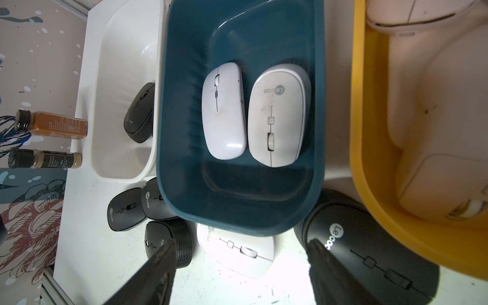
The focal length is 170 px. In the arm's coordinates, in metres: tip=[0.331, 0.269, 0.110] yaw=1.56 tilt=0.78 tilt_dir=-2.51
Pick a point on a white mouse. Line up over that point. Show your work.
White mouse: at (222, 96)
Spot straight below the gripper: (264, 233)
Offset right in the image ≈ -0.065 m
Offset up in the image ≈ 0.121 m
Image right, in the arm's axes = (cos(yaw), sin(yaw)) = (cos(1.56), sin(1.56)) = (0.011, 1.000)
Image up, in the arm's axes = (-sin(yaw), cos(yaw)) = (-1.000, 0.011)
Move = offset right × image right + offset up × image up = -0.065 × (0.011, 1.000) + 0.121 × (-1.000, 0.011) = (-0.122, -0.064) m
New position = tip + move = (0.331, 0.269) + (-0.122, -0.064) = (0.209, 0.205) m
Length of the move = √((-0.122)² + (-0.064)²) = 0.138 m
Lined up to begin with (within 0.02 m)? 0.138 ≥ 0.02, so no
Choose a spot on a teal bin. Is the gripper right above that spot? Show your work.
Teal bin: at (236, 195)
Spot straight below the gripper: (264, 233)
Offset right in the image ≈ -0.061 m
Offset up in the image ≈ 0.016 m
Image right, in the arm's axes = (cos(yaw), sin(yaw)) = (cos(1.56), sin(1.56)) = (0.011, 1.000)
Image up, in the arm's axes = (-sin(yaw), cos(yaw)) = (-1.000, 0.011)
Move = offset right × image right + offset up × image up = -0.061 × (0.011, 1.000) + 0.016 × (-1.000, 0.011) = (-0.017, -0.061) m
New position = tip + move = (0.331, 0.269) + (-0.017, -0.061) = (0.314, 0.208) m
Length of the move = √((-0.017)² + (-0.061)²) = 0.063 m
Lined up (within 0.02 m)? 0.063 ≥ 0.02, so no
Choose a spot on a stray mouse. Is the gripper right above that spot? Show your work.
Stray mouse: at (282, 88)
Spot straight below the gripper: (264, 233)
Offset right in the image ≈ 0.005 m
Offset up in the image ≈ 0.112 m
Image right, in the arm's axes = (cos(yaw), sin(yaw)) = (cos(1.56), sin(1.56)) = (0.011, 1.000)
Image up, in the arm's axes = (-sin(yaw), cos(yaw)) = (-1.000, 0.011)
Move = offset right × image right + offset up × image up = 0.005 × (0.011, 1.000) + 0.112 × (-1.000, 0.011) = (-0.112, 0.006) m
New position = tip + move = (0.331, 0.269) + (-0.112, 0.006) = (0.219, 0.275) m
Length of the move = √((-0.112)² + 0.006²) = 0.112 m
Lined up (within 0.02 m)? 0.112 ≥ 0.02, so no
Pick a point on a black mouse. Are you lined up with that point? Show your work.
Black mouse: at (126, 215)
Spot straight below the gripper: (264, 233)
Offset right in the image ≈ -0.257 m
Offset up in the image ≈ -0.023 m (measured parallel to the ground, though from here the point appears above the landing spot)
Image right, in the arm's axes = (cos(yaw), sin(yaw)) = (cos(1.56), sin(1.56)) = (0.011, 1.000)
Image up, in the arm's axes = (-sin(yaw), cos(yaw)) = (-1.000, 0.011)
Move = offset right × image right + offset up × image up = -0.257 × (0.011, 1.000) + (-0.023) × (-1.000, 0.011) = (0.020, -0.257) m
New position = tip + move = (0.331, 0.269) + (0.020, -0.257) = (0.351, 0.012) m
Length of the move = √(0.020² + (-0.257)²) = 0.258 m
Lined up (within 0.02 m)? 0.258 ≥ 0.02, so no
